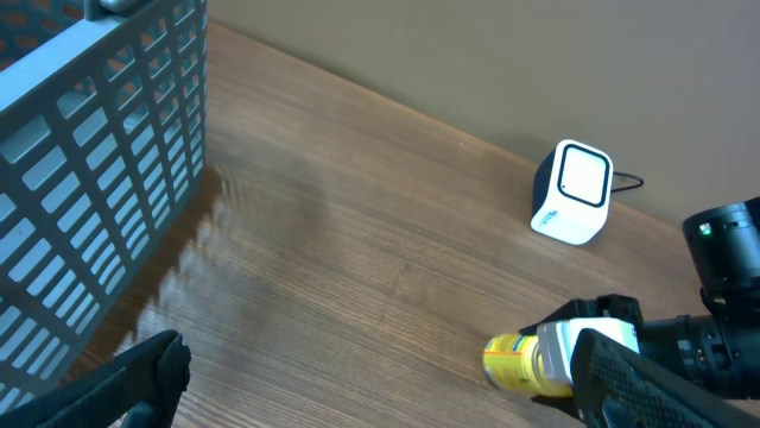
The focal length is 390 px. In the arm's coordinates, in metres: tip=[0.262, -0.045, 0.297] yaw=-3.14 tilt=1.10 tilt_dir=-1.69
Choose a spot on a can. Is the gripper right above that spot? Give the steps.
Can: at (513, 362)
Spot straight below the gripper: below the image
Error right in the image ≈ 0.190 m
Error up in the image ≈ 0.074 m
Image right, in the arm's axes = (cos(yaw), sin(yaw)) = (cos(-3.14), sin(-3.14)) = (-1.000, -0.002)
Image up, in the arm's axes = (-sin(yaw), cos(yaw)) = (0.002, -1.000)
Move = error right × image right + error up × image up = 0.190 × (-1.000, -0.002) + 0.074 × (0.002, -1.000) = (-0.190, -0.074) m
New position = tip + move = (0.262, -0.045) + (-0.190, -0.074) = (0.072, -0.119) m
Distance to move = √((-0.190)² + (-0.074)²) = 0.204 m
Lined up (within 0.02 m)? 0.204 ≥ 0.02, so no
